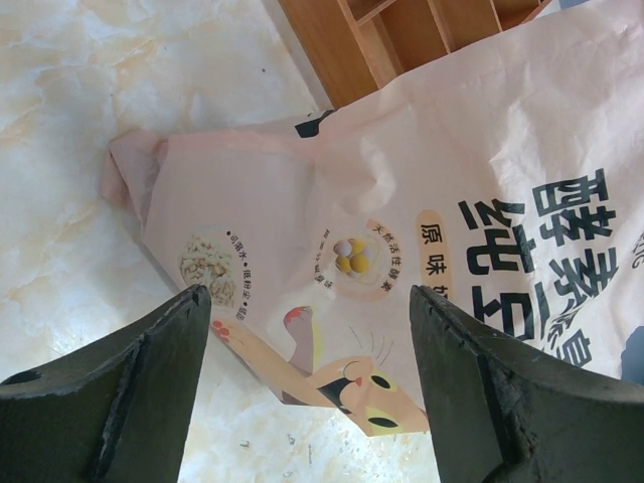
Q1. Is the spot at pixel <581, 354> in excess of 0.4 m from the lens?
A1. No

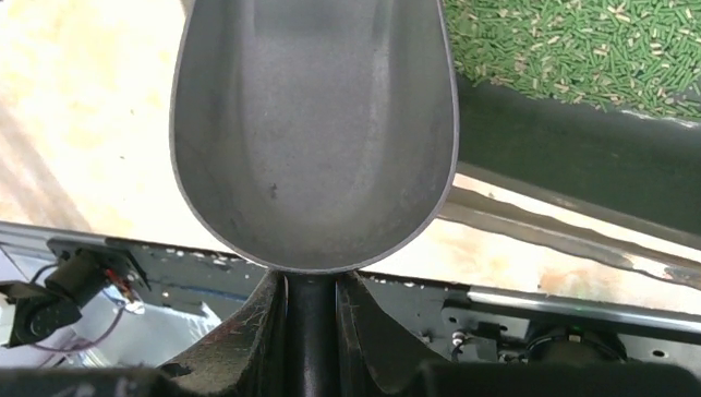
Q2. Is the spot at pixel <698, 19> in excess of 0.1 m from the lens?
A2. Yes

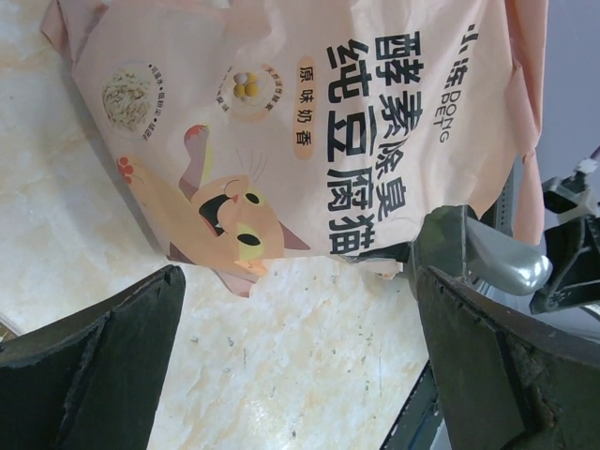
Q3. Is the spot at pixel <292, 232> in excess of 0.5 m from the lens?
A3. No

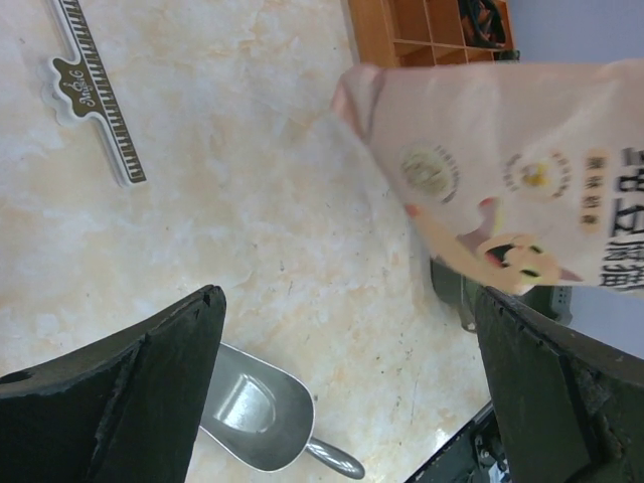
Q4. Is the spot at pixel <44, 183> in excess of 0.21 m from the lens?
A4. Yes

